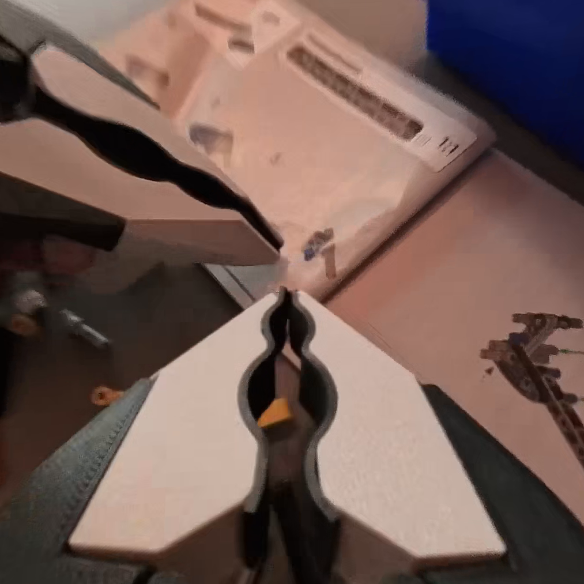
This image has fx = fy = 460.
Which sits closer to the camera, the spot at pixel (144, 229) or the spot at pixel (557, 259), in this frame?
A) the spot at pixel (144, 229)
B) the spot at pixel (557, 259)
A
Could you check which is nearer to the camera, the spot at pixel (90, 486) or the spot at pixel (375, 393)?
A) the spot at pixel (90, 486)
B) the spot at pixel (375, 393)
A
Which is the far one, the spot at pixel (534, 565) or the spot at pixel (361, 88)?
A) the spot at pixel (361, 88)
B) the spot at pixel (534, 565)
A
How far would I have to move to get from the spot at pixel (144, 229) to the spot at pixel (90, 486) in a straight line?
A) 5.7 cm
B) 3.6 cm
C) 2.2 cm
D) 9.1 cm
D
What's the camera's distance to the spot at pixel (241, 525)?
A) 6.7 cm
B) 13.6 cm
A
